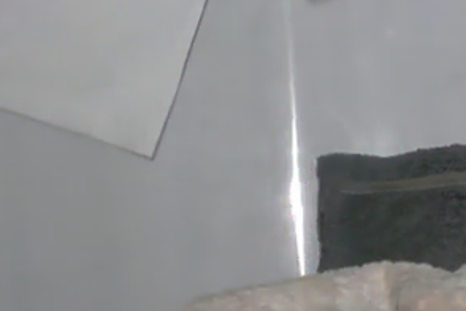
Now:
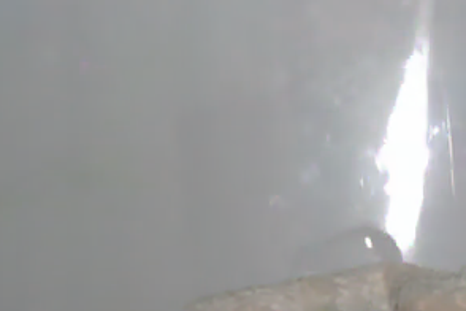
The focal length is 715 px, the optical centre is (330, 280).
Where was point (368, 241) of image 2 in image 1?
out of view
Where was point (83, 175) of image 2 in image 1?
out of view
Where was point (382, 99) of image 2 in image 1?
out of view
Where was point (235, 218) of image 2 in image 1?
out of view
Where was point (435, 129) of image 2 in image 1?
out of view
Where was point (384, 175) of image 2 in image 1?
out of view
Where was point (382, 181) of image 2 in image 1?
out of view
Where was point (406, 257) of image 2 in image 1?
out of view
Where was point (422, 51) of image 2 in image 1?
out of view
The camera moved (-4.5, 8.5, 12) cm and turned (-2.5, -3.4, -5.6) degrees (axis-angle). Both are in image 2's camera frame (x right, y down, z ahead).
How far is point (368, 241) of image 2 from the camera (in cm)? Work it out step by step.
Same point in image 1: out of view, so can't triangulate
Depth by eye: about 27.7 cm
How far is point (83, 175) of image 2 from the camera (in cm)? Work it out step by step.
Same point in image 1: out of view, so can't triangulate
Depth by eye: about 28.0 cm
